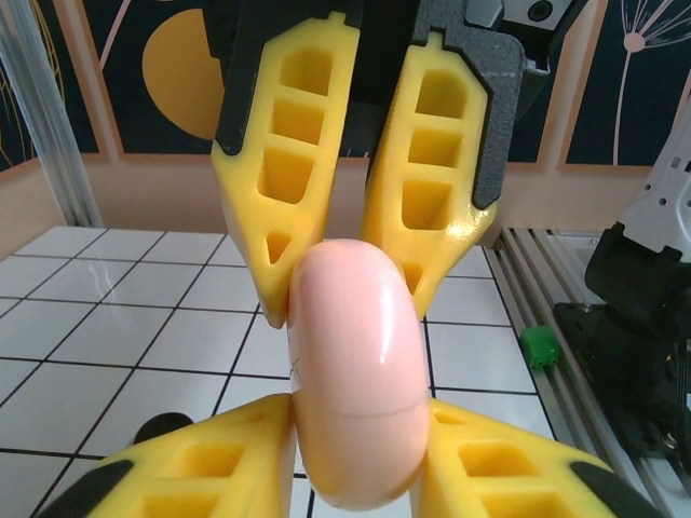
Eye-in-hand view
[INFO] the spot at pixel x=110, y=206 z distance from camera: 75.2 centimeters
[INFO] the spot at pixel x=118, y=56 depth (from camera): 62.5 centimeters
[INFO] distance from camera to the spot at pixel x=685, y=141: 31.3 centimeters
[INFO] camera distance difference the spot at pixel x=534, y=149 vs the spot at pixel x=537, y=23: 52.4 centimeters
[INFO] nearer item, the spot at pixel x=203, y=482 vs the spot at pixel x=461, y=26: the spot at pixel x=203, y=482
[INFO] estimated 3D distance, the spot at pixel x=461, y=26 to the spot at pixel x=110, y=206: 79.2 centimeters
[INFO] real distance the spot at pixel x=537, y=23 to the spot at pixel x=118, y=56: 68.3 centimeters
